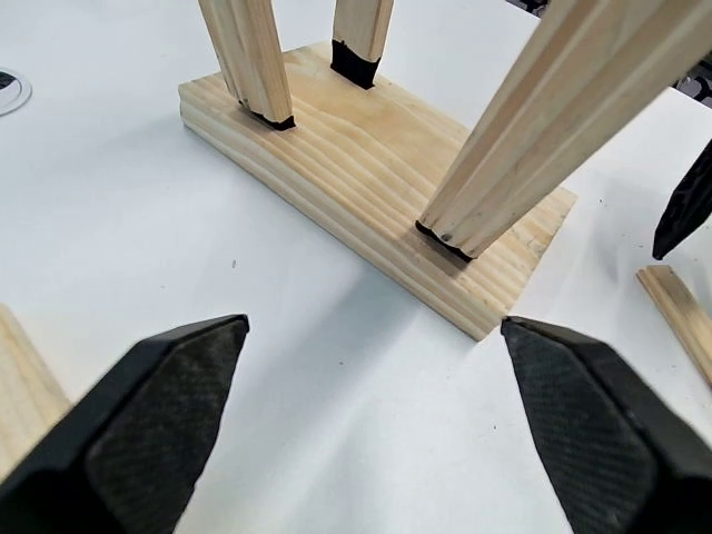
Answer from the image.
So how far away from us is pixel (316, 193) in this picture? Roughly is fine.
About 19 centimetres.
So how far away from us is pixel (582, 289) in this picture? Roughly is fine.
About 23 centimetres.
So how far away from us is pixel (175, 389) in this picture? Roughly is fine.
About 7 centimetres.
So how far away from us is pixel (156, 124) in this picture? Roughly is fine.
About 23 centimetres.
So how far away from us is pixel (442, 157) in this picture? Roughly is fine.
About 23 centimetres.
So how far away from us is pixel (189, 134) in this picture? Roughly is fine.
About 23 centimetres.
